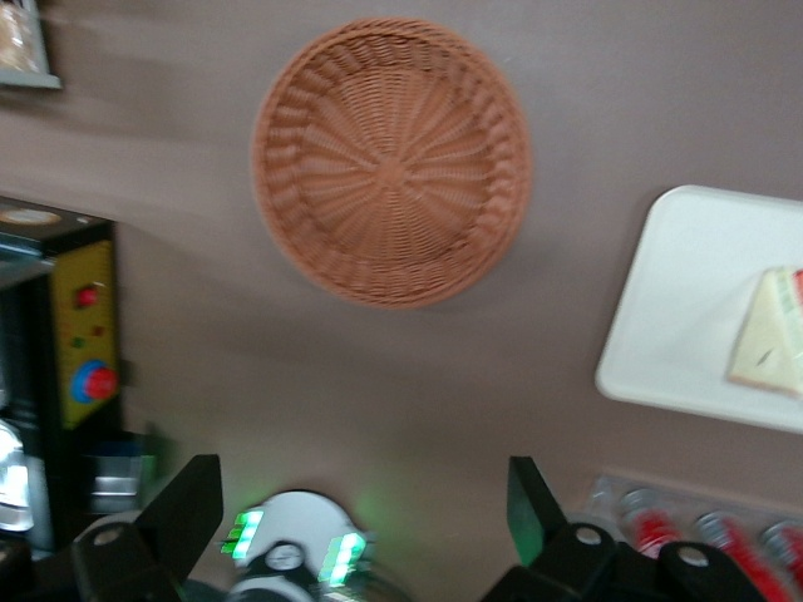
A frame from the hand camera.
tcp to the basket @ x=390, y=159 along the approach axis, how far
0.406 m
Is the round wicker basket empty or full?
The round wicker basket is empty.
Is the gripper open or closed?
The gripper is open.
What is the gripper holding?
The gripper isn't holding anything.
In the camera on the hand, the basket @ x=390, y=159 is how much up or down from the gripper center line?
up by 0.151 m
